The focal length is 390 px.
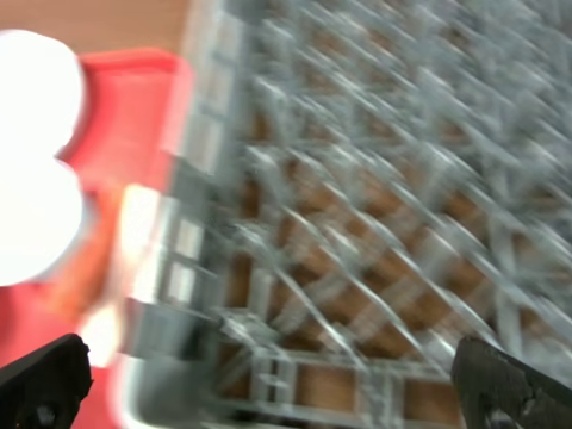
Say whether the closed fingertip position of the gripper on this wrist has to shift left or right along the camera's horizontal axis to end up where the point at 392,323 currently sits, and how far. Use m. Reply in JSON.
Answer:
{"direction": "right", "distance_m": 0.079}

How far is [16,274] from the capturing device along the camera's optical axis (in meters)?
0.30

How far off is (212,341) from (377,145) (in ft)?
0.66

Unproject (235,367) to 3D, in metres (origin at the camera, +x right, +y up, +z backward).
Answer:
(-0.037, -0.111, -0.278)

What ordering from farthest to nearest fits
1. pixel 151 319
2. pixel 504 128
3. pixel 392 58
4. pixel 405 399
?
pixel 392 58
pixel 504 128
pixel 405 399
pixel 151 319

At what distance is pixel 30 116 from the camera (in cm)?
41.6

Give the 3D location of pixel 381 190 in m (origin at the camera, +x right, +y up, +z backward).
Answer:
(0.075, 0.019, -0.308)

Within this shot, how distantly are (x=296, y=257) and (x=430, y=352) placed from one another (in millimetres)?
114

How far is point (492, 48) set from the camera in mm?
327

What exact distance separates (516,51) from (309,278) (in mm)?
252

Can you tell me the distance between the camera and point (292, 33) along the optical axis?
37.5cm

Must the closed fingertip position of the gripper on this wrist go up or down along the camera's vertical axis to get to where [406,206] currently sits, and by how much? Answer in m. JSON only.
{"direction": "up", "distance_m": 0.040}

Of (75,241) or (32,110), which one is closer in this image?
(75,241)

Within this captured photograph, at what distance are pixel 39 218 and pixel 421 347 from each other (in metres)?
0.32

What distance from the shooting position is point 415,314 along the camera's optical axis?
0.28m

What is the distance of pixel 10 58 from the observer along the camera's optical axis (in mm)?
438

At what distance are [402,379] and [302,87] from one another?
0.25m

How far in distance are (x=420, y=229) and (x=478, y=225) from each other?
40mm

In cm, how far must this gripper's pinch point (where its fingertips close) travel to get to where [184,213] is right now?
17.6

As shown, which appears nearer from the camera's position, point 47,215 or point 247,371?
point 247,371

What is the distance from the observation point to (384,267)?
0.955 feet

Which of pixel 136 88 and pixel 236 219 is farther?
pixel 136 88

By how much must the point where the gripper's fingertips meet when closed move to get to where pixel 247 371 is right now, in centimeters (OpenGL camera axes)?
(-2.4, -7.8, -18.1)

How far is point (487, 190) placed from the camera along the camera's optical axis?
0.29 meters

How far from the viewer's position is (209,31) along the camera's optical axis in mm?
286

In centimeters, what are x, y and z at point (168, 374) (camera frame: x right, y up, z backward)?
(-7.1, -9.7, -23.1)

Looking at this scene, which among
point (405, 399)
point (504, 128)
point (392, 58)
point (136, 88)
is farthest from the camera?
point (136, 88)
